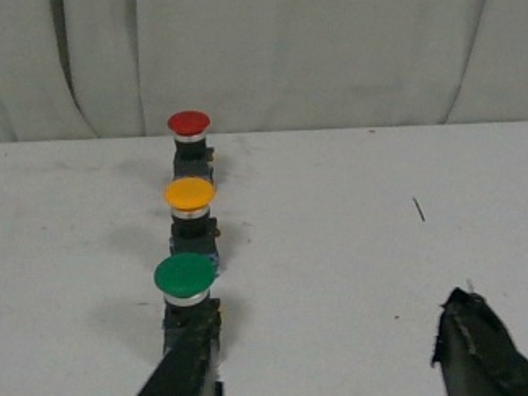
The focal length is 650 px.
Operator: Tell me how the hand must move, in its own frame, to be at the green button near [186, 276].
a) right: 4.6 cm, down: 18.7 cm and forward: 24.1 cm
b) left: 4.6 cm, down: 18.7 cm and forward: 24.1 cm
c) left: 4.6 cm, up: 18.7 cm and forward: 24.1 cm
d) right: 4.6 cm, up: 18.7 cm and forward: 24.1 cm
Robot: b
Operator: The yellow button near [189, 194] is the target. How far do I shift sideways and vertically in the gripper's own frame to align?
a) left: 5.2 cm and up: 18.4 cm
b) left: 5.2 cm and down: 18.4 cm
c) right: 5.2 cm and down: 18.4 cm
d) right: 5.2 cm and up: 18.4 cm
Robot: b
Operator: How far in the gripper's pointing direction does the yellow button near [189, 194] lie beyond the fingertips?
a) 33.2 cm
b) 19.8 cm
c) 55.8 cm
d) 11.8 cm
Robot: a
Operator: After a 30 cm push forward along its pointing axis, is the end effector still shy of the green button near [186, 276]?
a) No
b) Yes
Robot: a
